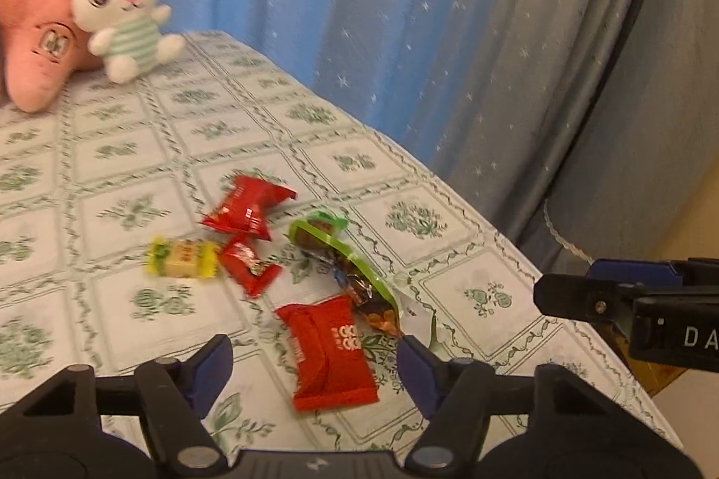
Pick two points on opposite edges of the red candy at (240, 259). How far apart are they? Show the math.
Physical span ≈ 3.6 cm
Endpoints: (225, 245), (268, 285)
Apparent span = sqrt((268 - 225)^2 + (285 - 245)^2) = 59 px
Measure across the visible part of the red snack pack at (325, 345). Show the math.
Physical span ≈ 5.8 cm
Endpoints: (317, 304), (337, 408)
Apparent span = sqrt((337 - 317)^2 + (408 - 304)^2) = 106 px
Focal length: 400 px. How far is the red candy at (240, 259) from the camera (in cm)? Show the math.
Distance from the camera = focal length * physical span / apparent span = 400 * 3.6 / 59 = 24.4 cm
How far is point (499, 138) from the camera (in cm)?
99.9
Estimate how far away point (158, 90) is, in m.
0.42
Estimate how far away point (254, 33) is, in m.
0.71
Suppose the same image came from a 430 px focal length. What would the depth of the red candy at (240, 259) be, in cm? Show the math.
Distance from the camera = focal length * physical span / apparent span = 430 * 3.6 / 59 = 26.2 cm
